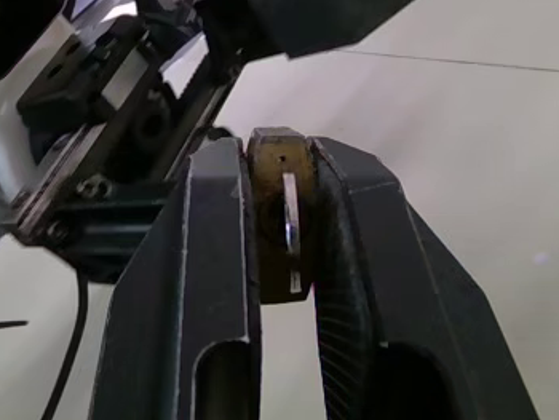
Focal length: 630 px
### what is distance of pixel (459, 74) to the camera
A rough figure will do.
Roughly 364 millimeters.

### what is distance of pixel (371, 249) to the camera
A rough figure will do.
Roughly 71 millimeters.

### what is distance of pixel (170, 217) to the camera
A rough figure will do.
Roughly 74 millimeters.

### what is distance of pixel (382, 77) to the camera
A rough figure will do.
Roughly 409 millimeters.

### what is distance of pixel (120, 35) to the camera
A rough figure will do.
Roughly 174 millimeters.

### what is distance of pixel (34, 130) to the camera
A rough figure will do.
Roughly 175 millimeters.

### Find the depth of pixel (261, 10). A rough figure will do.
Roughly 185 millimeters.

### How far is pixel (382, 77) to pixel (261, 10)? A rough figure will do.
Roughly 237 millimeters.

